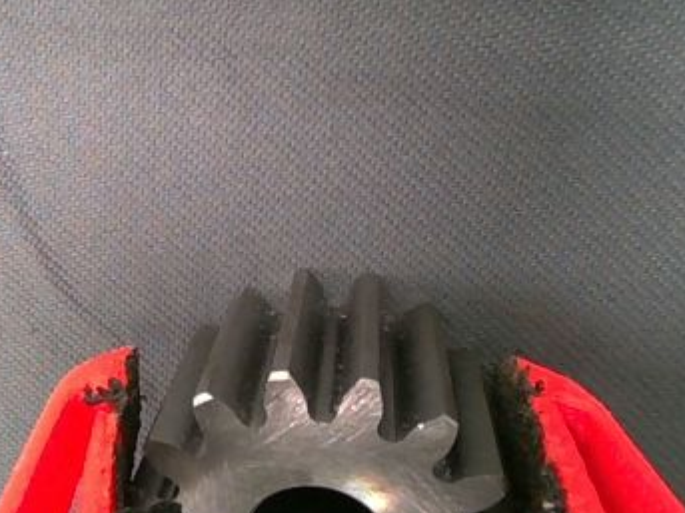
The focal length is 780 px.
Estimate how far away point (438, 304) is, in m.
0.100
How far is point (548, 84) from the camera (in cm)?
8.9
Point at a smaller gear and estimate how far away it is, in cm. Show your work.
Position in the image: (326, 510)
Edges: (148, 469), (500, 469)
Span in the image = 500 - 148 = 352 px
Real span ≈ 3.6 cm
Depth = focal length * real span / span in the image = 780 * 3.6 / 352 = 8.0 cm
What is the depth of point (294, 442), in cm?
7.8
